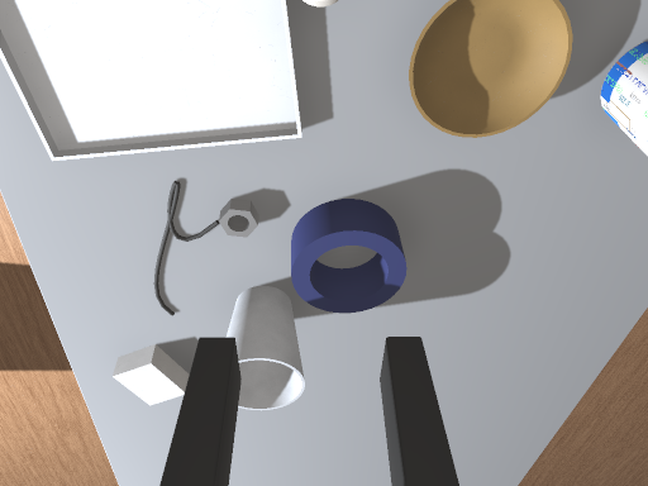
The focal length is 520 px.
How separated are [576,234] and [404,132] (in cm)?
23.2

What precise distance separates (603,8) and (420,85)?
146 millimetres

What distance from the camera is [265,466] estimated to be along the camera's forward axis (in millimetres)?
849

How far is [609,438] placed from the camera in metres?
2.426

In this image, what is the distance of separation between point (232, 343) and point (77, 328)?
1.828 ft

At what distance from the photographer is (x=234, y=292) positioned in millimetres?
577

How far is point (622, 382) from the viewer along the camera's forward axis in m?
2.116

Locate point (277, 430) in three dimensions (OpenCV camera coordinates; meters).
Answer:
(-0.069, 0.282, 0.777)

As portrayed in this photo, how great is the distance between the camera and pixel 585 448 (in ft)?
8.141

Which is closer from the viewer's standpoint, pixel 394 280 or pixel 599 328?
pixel 394 280

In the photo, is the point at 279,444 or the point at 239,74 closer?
the point at 239,74

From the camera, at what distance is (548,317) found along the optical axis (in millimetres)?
631

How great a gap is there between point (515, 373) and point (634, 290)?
19.0 centimetres

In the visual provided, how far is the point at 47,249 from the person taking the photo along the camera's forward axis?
1.714ft

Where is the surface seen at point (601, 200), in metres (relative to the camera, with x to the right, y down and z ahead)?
(0.276, -0.042, 0.515)

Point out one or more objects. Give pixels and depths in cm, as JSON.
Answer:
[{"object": "tray", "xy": [151, 74], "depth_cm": 40.5}, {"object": "nut", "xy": [234, 224], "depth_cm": 50.3}, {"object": "block", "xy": [151, 375], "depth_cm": 62.3}, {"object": "cup", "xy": [266, 339], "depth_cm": 50.3}, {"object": "bowl", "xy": [489, 63], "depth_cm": 41.2}]

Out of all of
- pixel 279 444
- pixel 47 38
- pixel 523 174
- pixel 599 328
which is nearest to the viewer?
pixel 47 38

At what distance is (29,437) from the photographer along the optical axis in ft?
7.131
